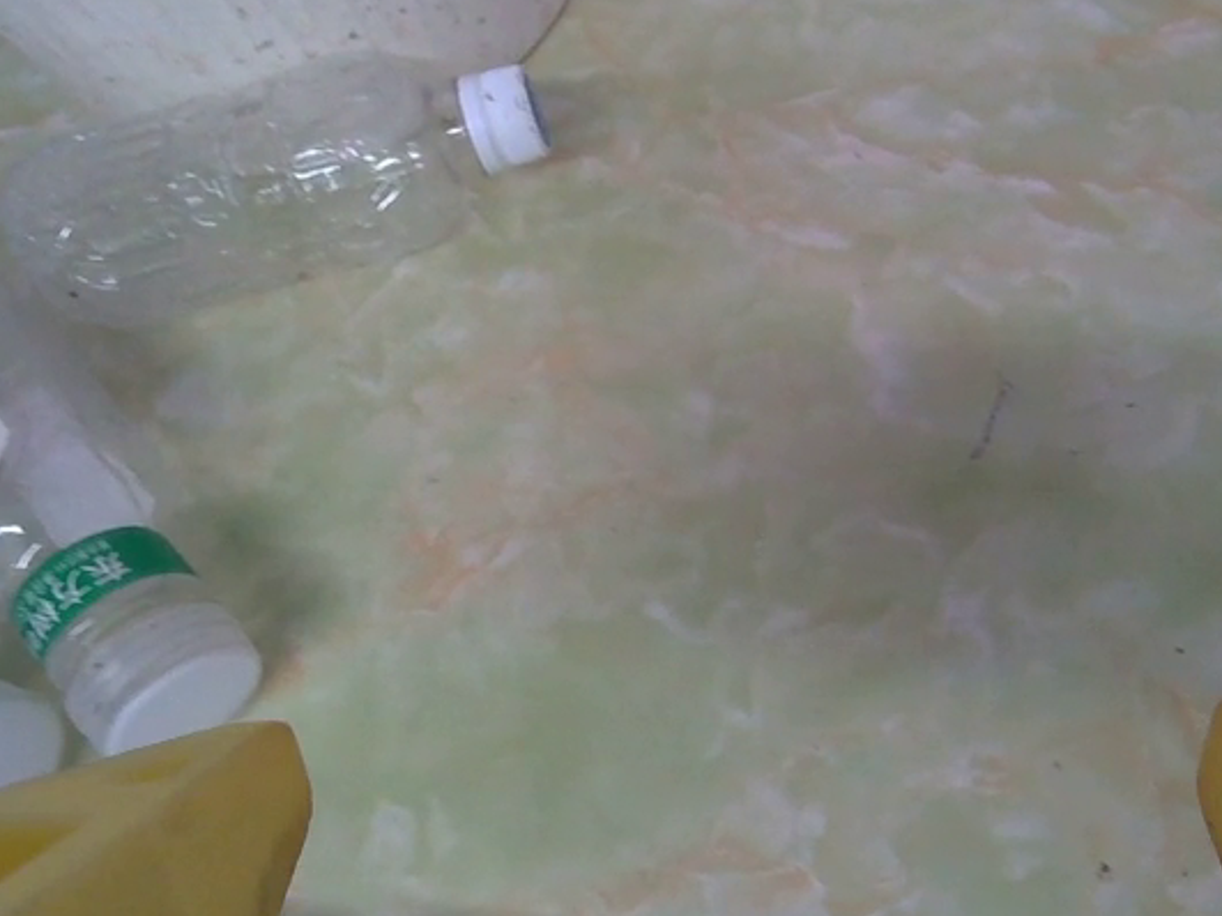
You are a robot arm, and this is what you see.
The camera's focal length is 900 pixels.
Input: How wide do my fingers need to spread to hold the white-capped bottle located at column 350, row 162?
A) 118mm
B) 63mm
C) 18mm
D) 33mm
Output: B
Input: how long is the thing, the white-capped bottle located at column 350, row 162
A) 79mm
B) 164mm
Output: B
